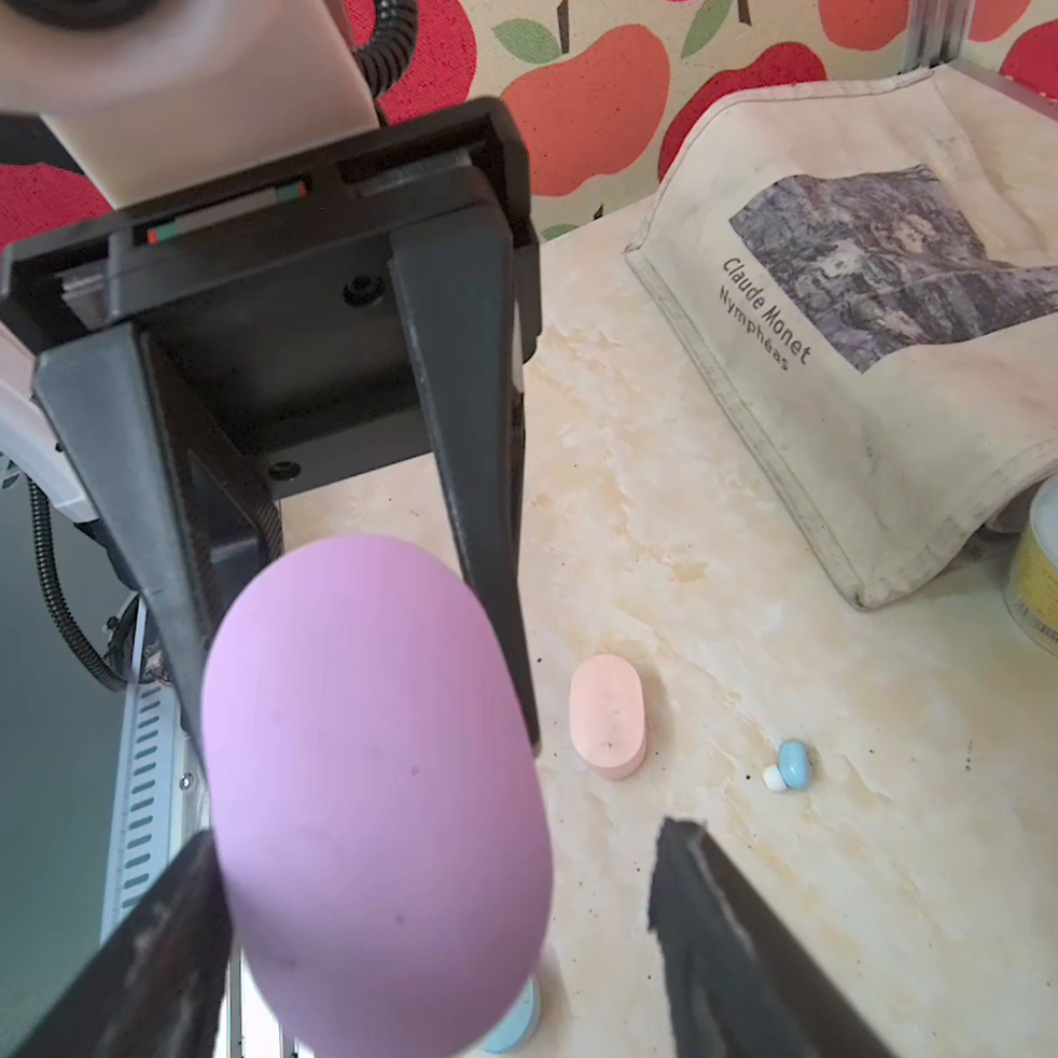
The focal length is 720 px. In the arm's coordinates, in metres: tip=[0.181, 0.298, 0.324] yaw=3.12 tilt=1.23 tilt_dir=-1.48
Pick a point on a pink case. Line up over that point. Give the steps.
Pink case: at (607, 714)
Going straight down, the gripper lands at: (443, 869)
Gap right in the picture ≈ 0.008 m
Gap up in the picture ≈ 0.144 m
Picture right, in the arm's axes = (cos(yaw), sin(yaw)) = (cos(3.12), sin(3.12)) = (-1.000, 0.022)
Picture up, in the arm's axes = (-sin(yaw), cos(yaw)) = (-0.022, -1.000)
Move = gap right × picture right + gap up × picture up = 0.008 × (-1.000, 0.022) + 0.144 × (-0.022, -1.000) = (-0.011, -0.144) m
New position = tip + move = (0.181, 0.298) + (-0.011, -0.144) = (0.170, 0.154) m
Length of the move = √((-0.011)² + (-0.144)²) = 0.144 m
Lined up already (within 0.02 m)? 0.144 ≥ 0.02, so no
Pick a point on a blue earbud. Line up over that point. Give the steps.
Blue earbud: at (791, 764)
Going straight down, the gripper lands at: (443, 869)
Gap right in the picture ≈ 0.093 m
Gap up in the picture ≈ 0.114 m
Picture right, in the arm's axes = (cos(yaw), sin(yaw)) = (cos(3.12), sin(3.12)) = (-1.000, 0.022)
Picture up, in the arm's axes = (-sin(yaw), cos(yaw)) = (-0.022, -1.000)
Move = gap right × picture right + gap up × picture up = 0.093 × (-1.000, 0.022) + 0.114 × (-0.022, -1.000) = (-0.096, -0.112) m
New position = tip + move = (0.181, 0.298) + (-0.096, -0.112) = (0.085, 0.186) m
Length of the move = √((-0.096)² + (-0.112)²) = 0.148 m
Lined up already (within 0.02 m)? 0.148 ≥ 0.02, so no
